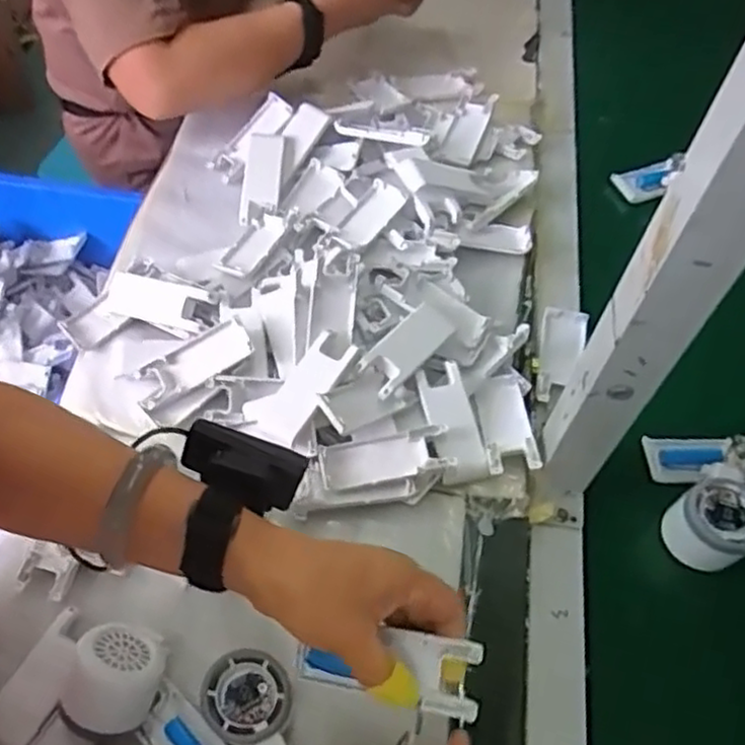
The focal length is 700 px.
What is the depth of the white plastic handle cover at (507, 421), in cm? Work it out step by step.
Edge pixels: (506, 373), (531, 470)
Actual size ~ 8.3 cm
Apparent size = sqrt((531 - 506)**2 + (470 - 373)**2) = 100 px
Distance from the camera = focal length * actual size / apparent size = 700 * 8.3 / 100 = 58.1 cm
